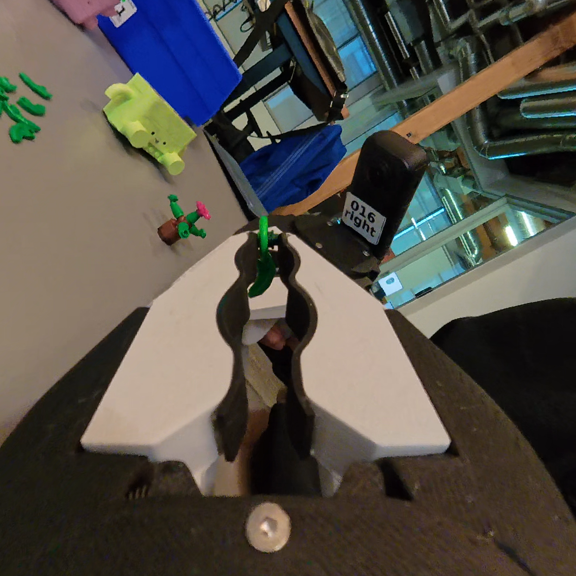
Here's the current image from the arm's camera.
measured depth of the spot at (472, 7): 140 inches.
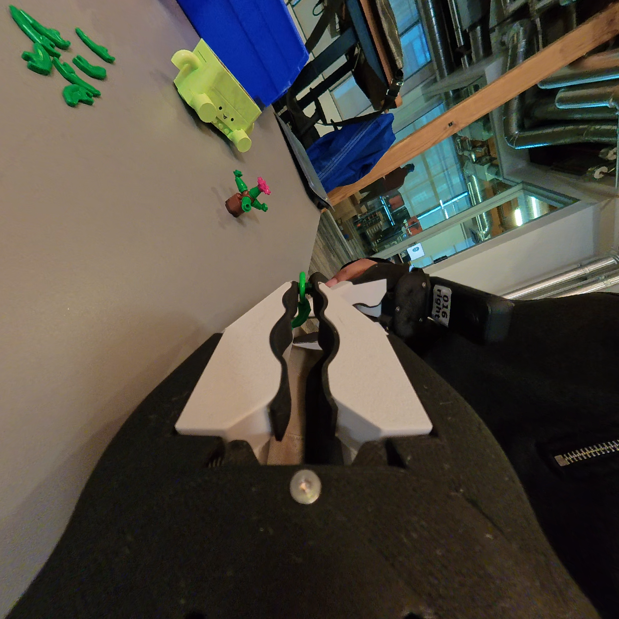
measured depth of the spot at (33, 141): 4 inches.
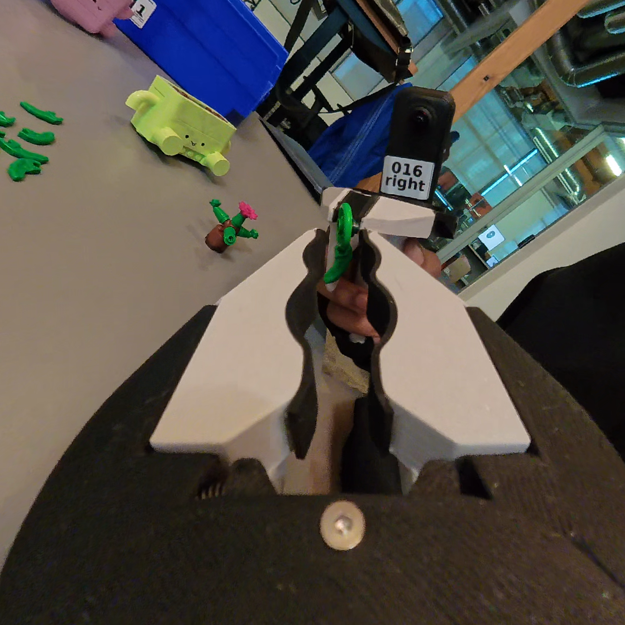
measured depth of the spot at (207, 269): 10 inches.
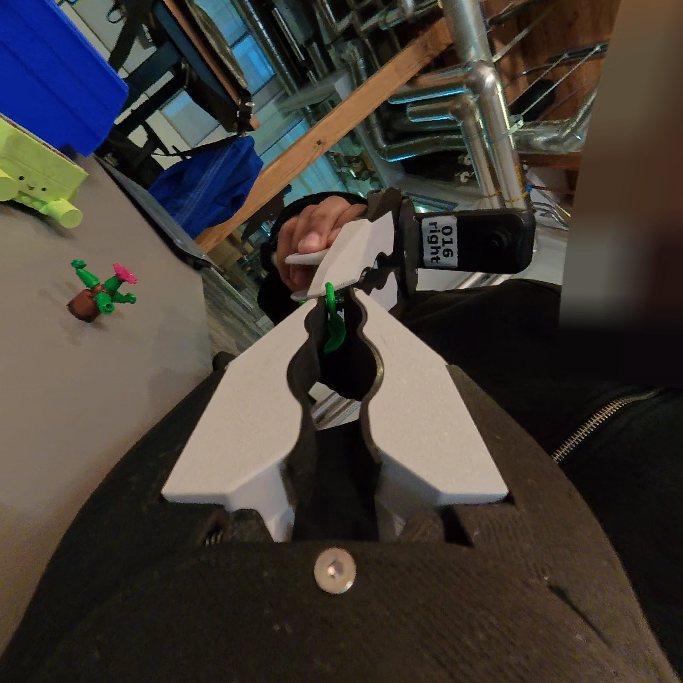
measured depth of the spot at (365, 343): 4 inches.
